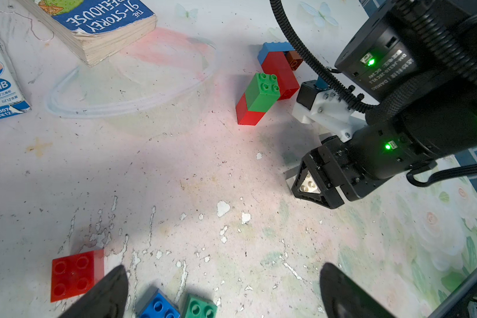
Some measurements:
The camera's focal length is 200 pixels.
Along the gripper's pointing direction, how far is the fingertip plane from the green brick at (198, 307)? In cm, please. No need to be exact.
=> 5 centimeters
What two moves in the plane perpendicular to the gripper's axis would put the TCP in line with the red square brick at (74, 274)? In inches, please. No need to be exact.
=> 5 inches to the left, 3 inches down
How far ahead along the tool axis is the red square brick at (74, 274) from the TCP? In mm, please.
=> 47 millimeters
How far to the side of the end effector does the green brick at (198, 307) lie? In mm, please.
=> 27 millimeters to the left
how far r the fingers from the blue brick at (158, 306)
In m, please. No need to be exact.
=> 0.15 meters
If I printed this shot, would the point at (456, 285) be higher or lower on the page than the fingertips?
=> lower
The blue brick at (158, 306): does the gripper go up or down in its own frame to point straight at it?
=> down
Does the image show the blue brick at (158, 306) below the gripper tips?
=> yes
